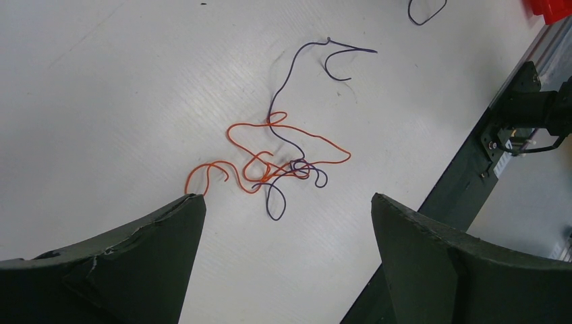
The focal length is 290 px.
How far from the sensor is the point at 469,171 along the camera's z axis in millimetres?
497

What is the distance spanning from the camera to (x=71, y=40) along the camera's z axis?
0.234 m

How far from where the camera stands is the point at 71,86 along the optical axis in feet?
0.781

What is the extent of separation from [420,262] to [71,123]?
277 millimetres

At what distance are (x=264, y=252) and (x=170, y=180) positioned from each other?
0.441ft

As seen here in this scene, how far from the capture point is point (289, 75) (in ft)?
1.041

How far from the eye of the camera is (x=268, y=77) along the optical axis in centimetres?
31.3

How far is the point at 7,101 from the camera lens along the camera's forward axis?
22.2 cm

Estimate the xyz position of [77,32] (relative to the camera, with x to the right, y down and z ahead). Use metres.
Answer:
(-0.172, -0.107, 0.235)

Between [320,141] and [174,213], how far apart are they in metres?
0.259

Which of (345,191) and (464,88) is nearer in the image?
(345,191)

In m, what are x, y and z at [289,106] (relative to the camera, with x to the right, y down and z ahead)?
(-0.001, -0.065, 0.329)

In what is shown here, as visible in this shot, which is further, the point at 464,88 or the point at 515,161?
the point at 515,161

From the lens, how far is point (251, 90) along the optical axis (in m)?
0.307

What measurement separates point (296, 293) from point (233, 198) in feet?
0.510

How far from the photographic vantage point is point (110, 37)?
0.245 meters

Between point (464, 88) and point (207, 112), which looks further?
point (464, 88)
